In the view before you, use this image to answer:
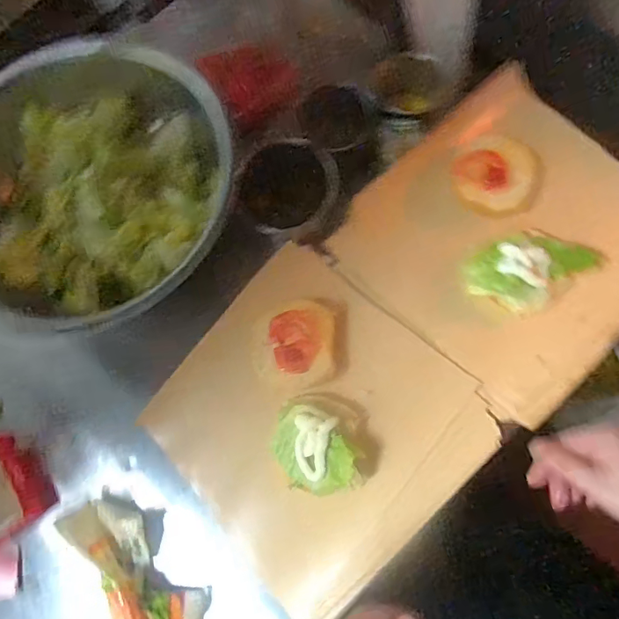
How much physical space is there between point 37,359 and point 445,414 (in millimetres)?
747

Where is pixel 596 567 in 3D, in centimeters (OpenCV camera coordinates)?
(26.5, 23.8, 46.1)

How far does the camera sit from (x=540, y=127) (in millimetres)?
672

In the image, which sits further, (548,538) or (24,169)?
(24,169)

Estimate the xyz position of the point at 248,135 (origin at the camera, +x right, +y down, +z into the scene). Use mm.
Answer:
(-76, -215, 618)

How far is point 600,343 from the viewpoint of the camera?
1.937 ft

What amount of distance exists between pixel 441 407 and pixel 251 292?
26.6 centimetres

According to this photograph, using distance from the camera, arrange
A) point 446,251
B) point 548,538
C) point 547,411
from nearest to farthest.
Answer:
point 548,538
point 547,411
point 446,251

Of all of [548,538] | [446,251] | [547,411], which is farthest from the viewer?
[446,251]

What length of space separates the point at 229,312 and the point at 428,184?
0.988 feet

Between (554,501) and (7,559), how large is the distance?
0.617 metres

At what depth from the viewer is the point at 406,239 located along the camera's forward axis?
25.39 inches

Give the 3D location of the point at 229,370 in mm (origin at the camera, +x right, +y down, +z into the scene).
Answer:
(-97, 75, 610)

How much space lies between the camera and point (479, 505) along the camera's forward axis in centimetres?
53.7

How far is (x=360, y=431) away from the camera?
0.579 meters

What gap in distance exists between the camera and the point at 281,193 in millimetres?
624

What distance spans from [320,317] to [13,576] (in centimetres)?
47.6

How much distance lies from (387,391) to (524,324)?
0.179m

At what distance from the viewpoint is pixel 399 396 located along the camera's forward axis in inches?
23.51

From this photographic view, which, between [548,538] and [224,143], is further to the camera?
[224,143]

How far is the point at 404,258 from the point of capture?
0.643 meters

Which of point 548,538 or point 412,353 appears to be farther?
point 412,353

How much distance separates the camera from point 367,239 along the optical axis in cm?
65.0
